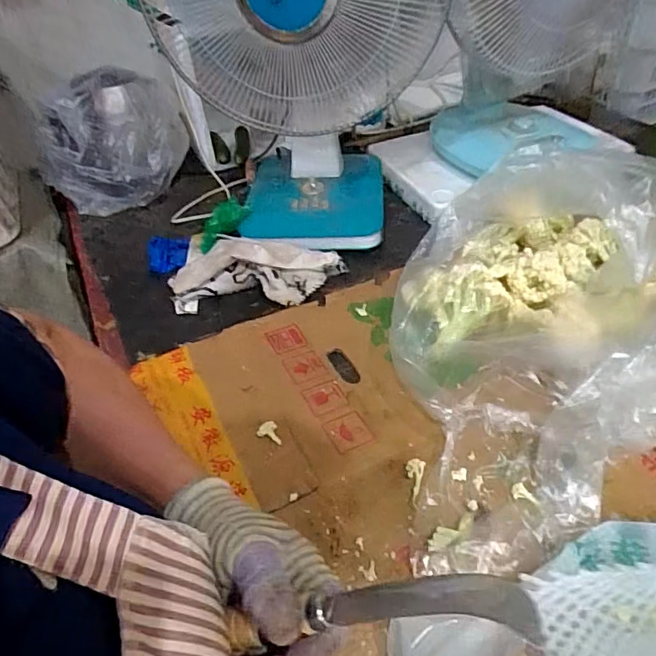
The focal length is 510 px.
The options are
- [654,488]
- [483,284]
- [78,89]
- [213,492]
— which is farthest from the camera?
[78,89]

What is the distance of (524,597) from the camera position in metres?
0.209

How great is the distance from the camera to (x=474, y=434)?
55.9 cm

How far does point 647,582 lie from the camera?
0.401m

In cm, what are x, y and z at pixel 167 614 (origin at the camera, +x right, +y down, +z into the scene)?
(-7.3, 13.1, 23.1)

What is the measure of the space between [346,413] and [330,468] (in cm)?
7.9

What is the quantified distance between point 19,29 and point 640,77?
1.386 metres

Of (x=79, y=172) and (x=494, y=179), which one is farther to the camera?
(x=79, y=172)

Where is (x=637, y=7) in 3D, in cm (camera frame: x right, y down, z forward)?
(64.5, -66.8, 105.6)

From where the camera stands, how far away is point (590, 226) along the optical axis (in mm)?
723

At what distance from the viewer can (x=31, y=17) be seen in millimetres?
1042

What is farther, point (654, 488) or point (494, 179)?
point (494, 179)

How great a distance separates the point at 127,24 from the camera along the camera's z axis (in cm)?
110.3

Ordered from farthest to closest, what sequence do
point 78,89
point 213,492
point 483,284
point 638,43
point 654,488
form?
point 638,43 → point 78,89 → point 483,284 → point 654,488 → point 213,492

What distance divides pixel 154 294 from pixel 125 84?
471 mm

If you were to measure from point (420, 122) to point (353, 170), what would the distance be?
1.215 feet

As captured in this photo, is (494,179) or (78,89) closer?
(494,179)

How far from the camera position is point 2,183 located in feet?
3.229

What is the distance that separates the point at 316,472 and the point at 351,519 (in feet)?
0.215

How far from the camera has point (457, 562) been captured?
0.450m

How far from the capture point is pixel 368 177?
3.193ft

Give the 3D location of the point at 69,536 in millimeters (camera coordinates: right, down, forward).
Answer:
(-109, 88, 214)

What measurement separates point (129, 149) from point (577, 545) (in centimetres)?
98.7
